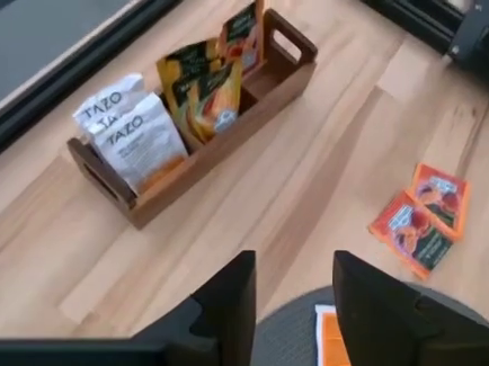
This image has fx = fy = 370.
how much do we translate the arm in the plane normal to the approach direction to target the wooden box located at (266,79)
Reply in plain English.
Correction is 0.008 meters to the left and 0.049 meters up.
